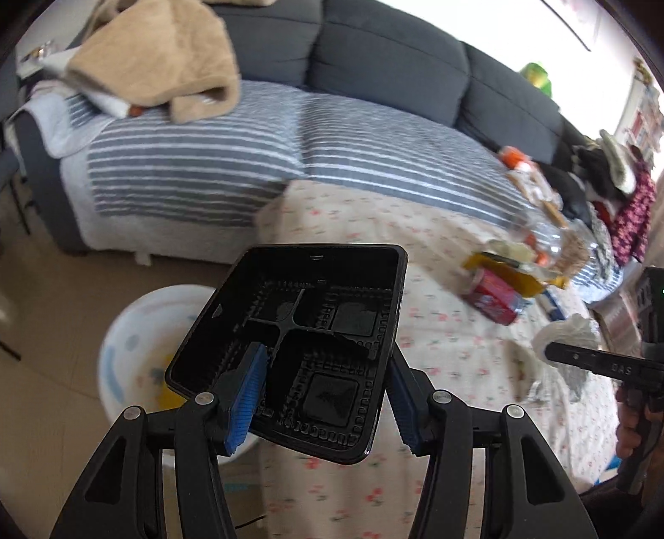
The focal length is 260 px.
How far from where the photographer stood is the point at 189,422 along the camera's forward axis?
0.059 m

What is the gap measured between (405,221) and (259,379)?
348 mm

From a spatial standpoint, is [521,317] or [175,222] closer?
[521,317]

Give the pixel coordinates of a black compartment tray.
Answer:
(307, 334)

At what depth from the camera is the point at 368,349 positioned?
0.122 metres

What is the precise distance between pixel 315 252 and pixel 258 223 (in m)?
0.291

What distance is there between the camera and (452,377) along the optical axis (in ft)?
0.781

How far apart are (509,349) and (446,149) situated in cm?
48.9

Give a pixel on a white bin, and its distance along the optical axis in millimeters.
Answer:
(134, 330), 214 millimeters

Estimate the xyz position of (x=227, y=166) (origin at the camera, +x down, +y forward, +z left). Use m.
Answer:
(-0.169, 0.375, 0.168)

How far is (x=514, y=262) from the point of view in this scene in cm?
27.6

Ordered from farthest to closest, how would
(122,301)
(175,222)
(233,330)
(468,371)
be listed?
(122,301), (175,222), (468,371), (233,330)

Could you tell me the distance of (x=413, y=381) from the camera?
0.271 ft

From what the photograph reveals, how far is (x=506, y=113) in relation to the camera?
73.5 cm

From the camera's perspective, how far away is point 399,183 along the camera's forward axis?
17.19 inches

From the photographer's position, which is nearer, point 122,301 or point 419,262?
point 419,262

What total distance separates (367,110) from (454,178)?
339 mm

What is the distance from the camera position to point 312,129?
0.472 m

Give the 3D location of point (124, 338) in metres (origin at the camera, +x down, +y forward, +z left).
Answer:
(0.070, 0.200, 0.216)
